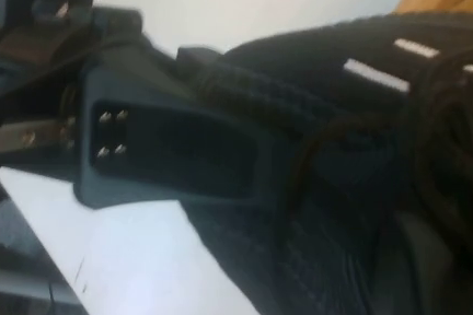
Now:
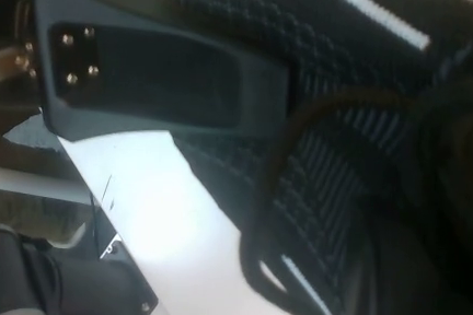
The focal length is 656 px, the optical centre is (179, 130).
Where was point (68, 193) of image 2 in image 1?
[22, 287]
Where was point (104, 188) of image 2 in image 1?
[76, 272]
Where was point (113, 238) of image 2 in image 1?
out of view
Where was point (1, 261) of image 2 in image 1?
out of view
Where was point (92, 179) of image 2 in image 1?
[64, 264]
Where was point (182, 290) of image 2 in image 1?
out of view
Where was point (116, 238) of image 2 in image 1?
out of view
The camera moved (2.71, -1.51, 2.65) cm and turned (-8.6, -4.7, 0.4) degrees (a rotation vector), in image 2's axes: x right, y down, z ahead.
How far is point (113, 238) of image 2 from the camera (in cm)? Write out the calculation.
In image 1: out of view, so can't triangulate
Depth ≈ 60.8 cm
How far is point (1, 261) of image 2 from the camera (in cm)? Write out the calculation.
In image 1: out of view, so can't triangulate
Depth ≈ 49.0 cm
